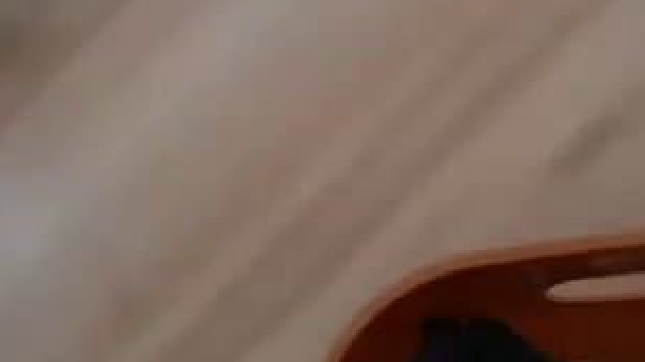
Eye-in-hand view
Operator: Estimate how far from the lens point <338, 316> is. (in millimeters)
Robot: About 164 millimeters
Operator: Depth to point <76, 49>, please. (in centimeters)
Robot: About 22.4 centimeters
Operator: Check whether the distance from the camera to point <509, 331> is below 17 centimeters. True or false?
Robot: True
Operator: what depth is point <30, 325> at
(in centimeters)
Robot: About 20.0 centimeters
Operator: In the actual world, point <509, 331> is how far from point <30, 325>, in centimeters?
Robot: About 15.5 centimeters
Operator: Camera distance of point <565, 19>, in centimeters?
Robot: About 16.3 centimeters
